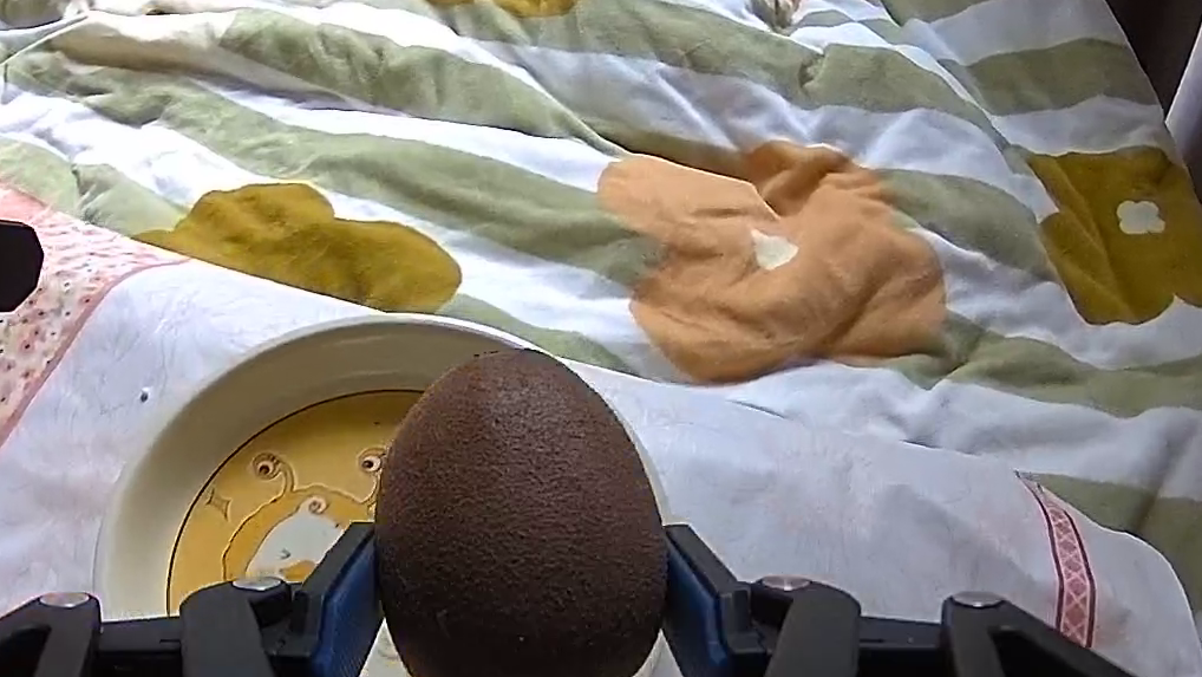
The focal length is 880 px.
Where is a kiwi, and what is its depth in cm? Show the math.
Pixel: (516, 512)
Edge pixels: (378, 559), (659, 515)
Size in the image = sqrt((659 - 378)^2 + (559 - 515)^2) = 284 px
Actual size: about 4.2 cm
Depth = focal length * actual size / size in the image = 880 * 4.2 / 284 = 13.0 cm
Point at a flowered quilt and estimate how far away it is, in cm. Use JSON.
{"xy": [831, 160], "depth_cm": 71.3}
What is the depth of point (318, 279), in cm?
66.5
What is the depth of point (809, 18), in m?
0.846
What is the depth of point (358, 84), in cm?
80.2
